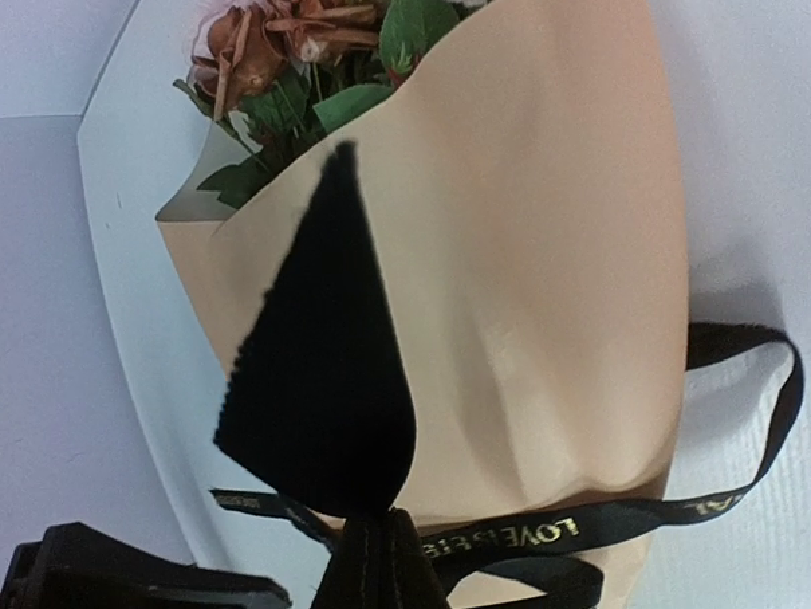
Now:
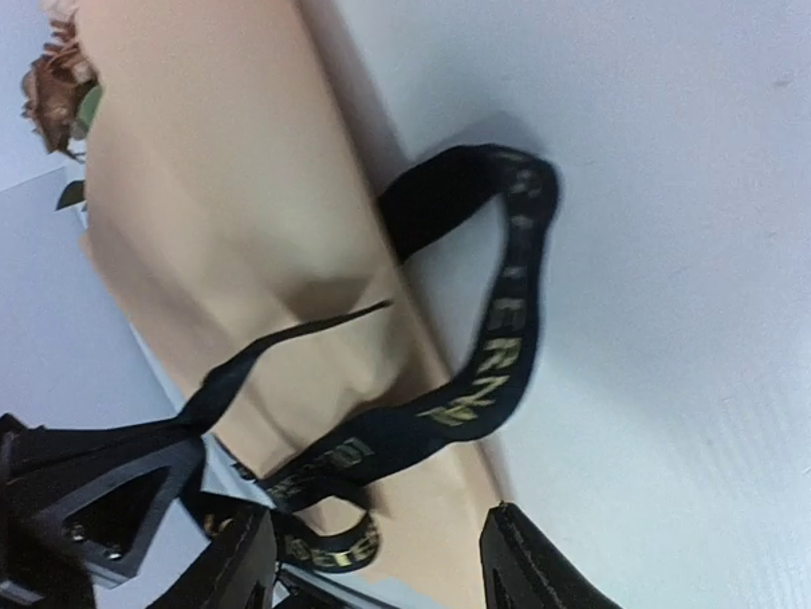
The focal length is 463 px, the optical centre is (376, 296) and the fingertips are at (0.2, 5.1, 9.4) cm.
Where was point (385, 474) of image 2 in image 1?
[585, 548]
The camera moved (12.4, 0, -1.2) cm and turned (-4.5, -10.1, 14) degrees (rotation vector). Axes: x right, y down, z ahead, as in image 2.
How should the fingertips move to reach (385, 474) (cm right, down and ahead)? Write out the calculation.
Same point in image 1: (585, 548)
Lens distortion: too large to triangulate
Estimated depth ≈ 15.7 cm
Right of the camera ≈ 0.3 cm
Down from the camera ≈ 6.4 cm
From the fingertips = (right, down, depth) - fingertips = (0.3, 6.4, 15.7) - (0.2, 5.1, 9.4) = (0.1, 1.3, 6.3) cm
Between the fingers? no
